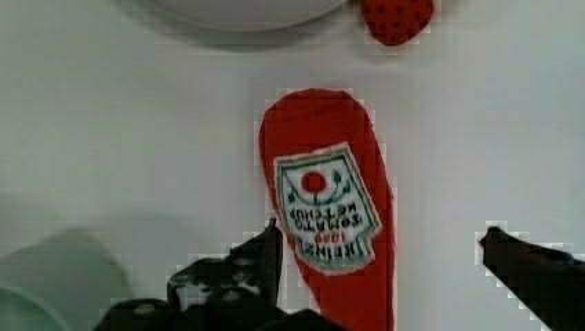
What's the depth to the point at (458, 166)?

0.273 metres

which is nearer, the point at (159, 131) or the point at (268, 253)

the point at (268, 253)

How far is the point at (400, 246) from where the picture was taken?

0.268 metres

i need the depth for the point at (515, 53)

0.278 metres

What distance is the point at (420, 210) from the camera at?

0.270 metres

Give me the range from the camera to the point at (242, 316).

0.094 metres

